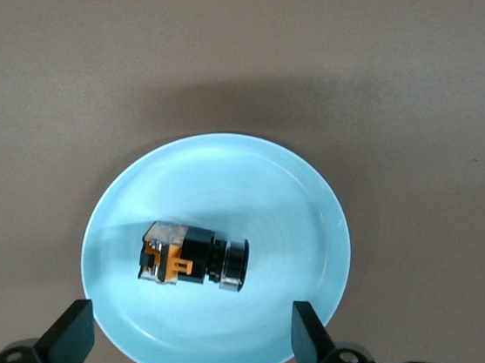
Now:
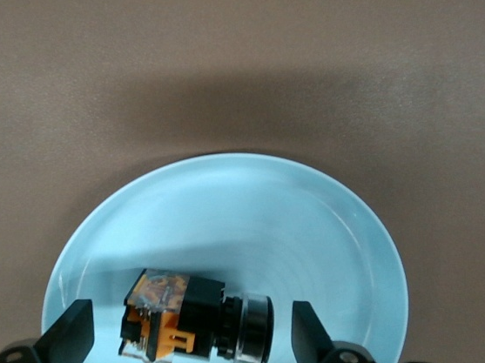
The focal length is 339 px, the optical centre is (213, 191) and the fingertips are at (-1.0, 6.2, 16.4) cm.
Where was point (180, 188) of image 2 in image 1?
[181, 160]
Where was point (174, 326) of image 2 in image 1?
[178, 256]
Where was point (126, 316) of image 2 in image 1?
[143, 249]
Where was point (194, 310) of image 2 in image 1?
[192, 246]
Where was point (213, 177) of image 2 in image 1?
[206, 151]
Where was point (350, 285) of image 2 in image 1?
[310, 237]
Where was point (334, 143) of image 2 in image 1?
[296, 127]
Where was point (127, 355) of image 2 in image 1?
[144, 278]
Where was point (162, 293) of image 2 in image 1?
[169, 235]
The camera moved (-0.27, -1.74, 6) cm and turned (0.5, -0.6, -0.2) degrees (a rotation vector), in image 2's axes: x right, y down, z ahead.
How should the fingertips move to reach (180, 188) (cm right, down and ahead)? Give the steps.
Same point in image 1: (181, 160)
Lens distortion: small
Corrected for the turn = (181, 160) rotated by (-0.5, 0.6, 0.2) degrees = (185, 163)
Shift in y = 163 - 188 = -25 px
Pixels from centre = 163 - 191 = -28 px
Depth = (focal length * move down - pixels from centre * move ahead) / shift = (339 * (-1.74) - (-28) * 6) / (-25) = (-589.86 - (-168)) / (-25) = -421.86 / (-25) = 16.9 cm
Right of the camera = (x - centre x) * depth / focal length = (180 - 213) * 16.9 / 339 = -1.6 cm
Down from the camera = (y - centre y) * depth / focal length = (188 - 191) * 16.9 / 339 = -0.1 cm
From the fingertips = (right, down, depth) - fingertips = (-1.6, -0.1, 16.9) - (-1.0, 6.2, 16.4) = (-0.6, -6.3, 0.5) cm
Between the fingers? no
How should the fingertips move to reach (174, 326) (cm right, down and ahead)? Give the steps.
Same point in image 1: (178, 256)
Lens distortion: small
Corrected for the turn = (178, 256) rotated by (-0.5, 0.6, 0.2) degrees = (181, 259)
Shift in y = 259 - 326 = -67 px
Pixels from centre = 259 - 191 = 68 px
Depth = (focal length * move down - pixels from centre * move ahead) / shift = (339 * (-1.74) - 68 * 6) / (-67) = (-589.86 - 408) / (-67) = -997.86 / (-67) = 14.9 cm
Right of the camera = (x - centre x) * depth / focal length = (174 - 213) * 14.9 / 339 = -1.7 cm
Down from the camera = (y - centre y) * depth / focal length = (326 - 191) * 14.9 / 339 = 5.9 cm
From the fingertips = (right, down, depth) - fingertips = (-1.7, 5.9, 14.9) - (-1.0, 6.2, 16.4) = (-0.7, -0.3, -1.5) cm
Between the fingers? yes
